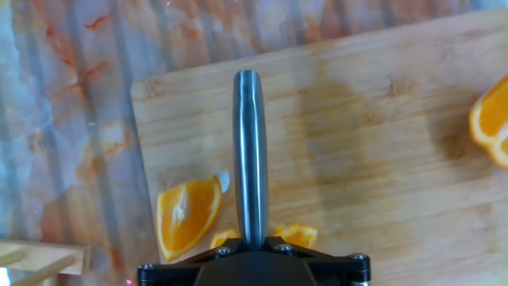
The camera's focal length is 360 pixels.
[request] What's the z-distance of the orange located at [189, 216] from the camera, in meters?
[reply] 0.271m
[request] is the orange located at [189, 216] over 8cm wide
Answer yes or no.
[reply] No
